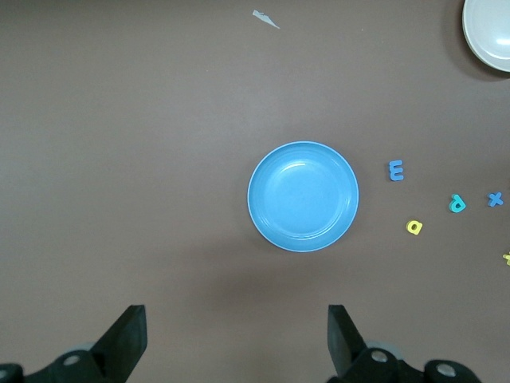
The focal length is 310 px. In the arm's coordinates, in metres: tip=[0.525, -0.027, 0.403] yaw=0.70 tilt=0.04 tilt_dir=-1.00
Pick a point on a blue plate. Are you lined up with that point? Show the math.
Blue plate: pixel (304, 195)
Spot straight below the gripper: (252, 202)
Offset right in the picture ≈ 0.094 m
Offset up in the picture ≈ 0.009 m
Picture right, in the arm's axes = (cos(yaw), sin(yaw)) = (cos(0.70), sin(0.70)) = (0.765, 0.644)
Picture up, in the arm's axes = (-sin(yaw), cos(yaw)) = (-0.644, 0.765)
Move = offset right × picture right + offset up × picture up = 0.094 × (0.765, 0.644) + 0.009 × (-0.644, 0.765) = (0.066, 0.067) m
Target = tip + move = (0.525, -0.027) + (0.066, 0.067) = (0.591, 0.040) m
Distance to move = √(0.066² + 0.067²) = 0.094 m
Lined up (within 0.02 m)? 0.094 ≥ 0.02, so no
